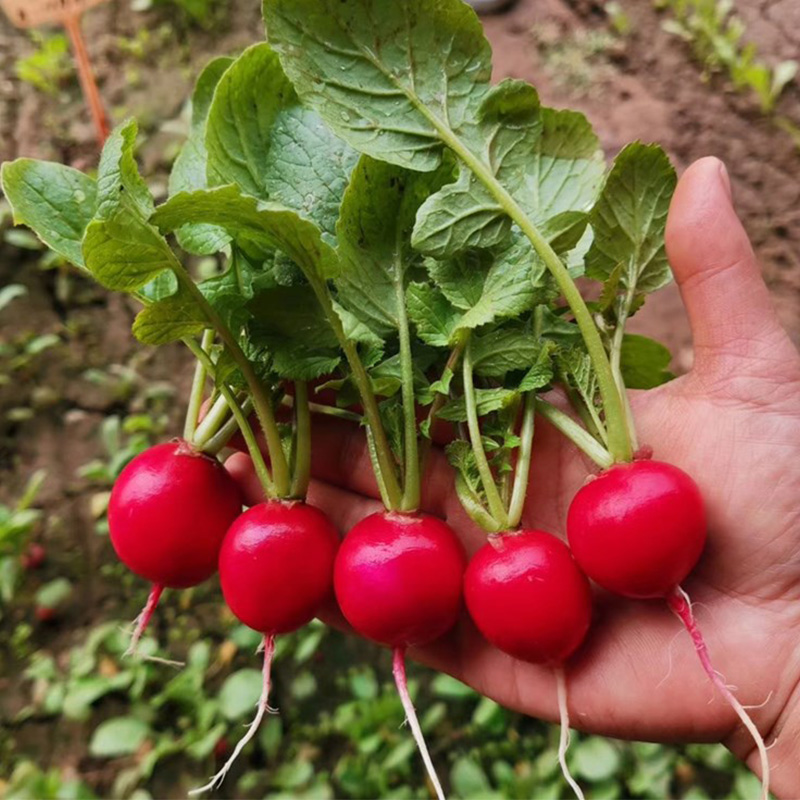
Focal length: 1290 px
Query: What's the depth of the green stalk at pixel [562, 282] in this frame? No need to be exact.
Result: around 291 mm
Query: From this vantage point, how far off is the round red radish root at pixel [172, 514]? No need to be exact.
Result: around 302 mm
Query: Estimate the camera's range to the radish tail root at pixel [144, 618]. No need to be exact.
Result: around 314 mm
Query: Please report the distance between the lens and the red radish at pixel [274, 582]. No need to be exact.
Result: around 294 mm
Query: Compute the norm of the vector from the green stalk at pixel [562, 282] to the radish tail root at pixel [144, 618]. No need to be exact.
Result: around 129 mm
Query: How far is the spot at [260, 356] from where the picture was taken? No need to be exact.
Result: around 311 mm
